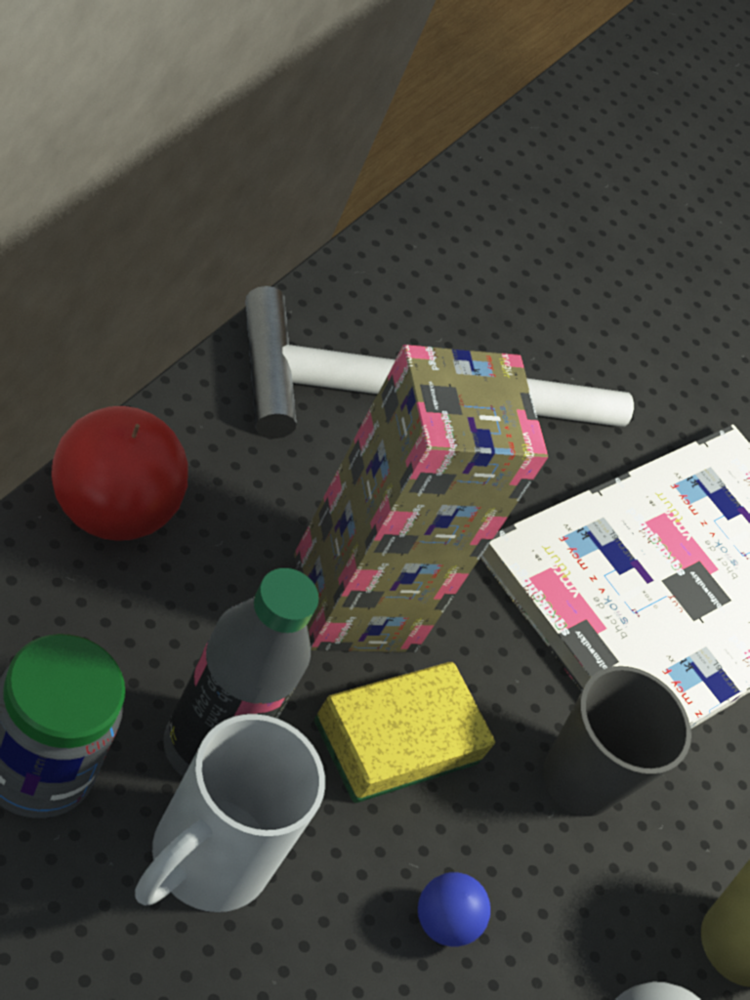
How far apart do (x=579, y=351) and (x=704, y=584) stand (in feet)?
0.710

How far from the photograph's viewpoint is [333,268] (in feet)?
4.013

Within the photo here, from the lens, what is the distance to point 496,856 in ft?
3.231

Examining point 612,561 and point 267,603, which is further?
point 612,561

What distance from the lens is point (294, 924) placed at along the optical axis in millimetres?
919

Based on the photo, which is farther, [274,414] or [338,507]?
[274,414]

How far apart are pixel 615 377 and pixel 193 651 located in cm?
42.3

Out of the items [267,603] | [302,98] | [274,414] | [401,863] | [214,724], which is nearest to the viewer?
[267,603]

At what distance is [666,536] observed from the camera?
115.3 centimetres

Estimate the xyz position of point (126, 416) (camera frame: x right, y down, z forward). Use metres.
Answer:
(-0.145, -0.049, 0.991)

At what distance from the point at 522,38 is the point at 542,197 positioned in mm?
1786

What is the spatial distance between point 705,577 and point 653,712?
16.5 centimetres

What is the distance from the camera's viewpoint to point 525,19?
3.067 metres

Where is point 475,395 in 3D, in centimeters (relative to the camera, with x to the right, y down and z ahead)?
(5.3, -5.5, 90.1)

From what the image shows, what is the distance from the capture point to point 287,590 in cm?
84.2

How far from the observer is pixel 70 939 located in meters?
0.874

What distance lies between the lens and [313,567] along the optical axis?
1025 millimetres
